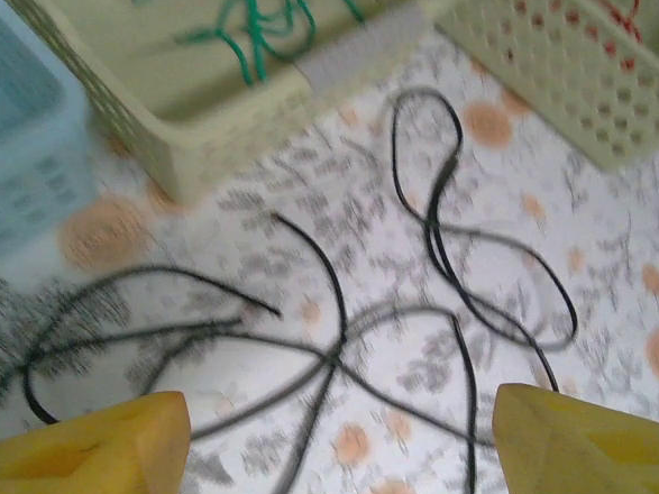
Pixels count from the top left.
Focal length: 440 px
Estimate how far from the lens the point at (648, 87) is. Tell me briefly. 267 millimeters or so.
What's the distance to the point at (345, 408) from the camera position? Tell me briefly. Somewhere near 222 millimeters.
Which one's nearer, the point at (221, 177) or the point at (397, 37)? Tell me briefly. Closer: the point at (397, 37)
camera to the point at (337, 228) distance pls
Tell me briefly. 254 millimeters, roughly.
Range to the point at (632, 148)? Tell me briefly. 302 millimeters, roughly.
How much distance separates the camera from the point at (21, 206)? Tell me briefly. Roughly 176 millimeters.
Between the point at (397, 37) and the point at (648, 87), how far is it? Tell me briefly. Roughly 178 millimeters in a straight line.
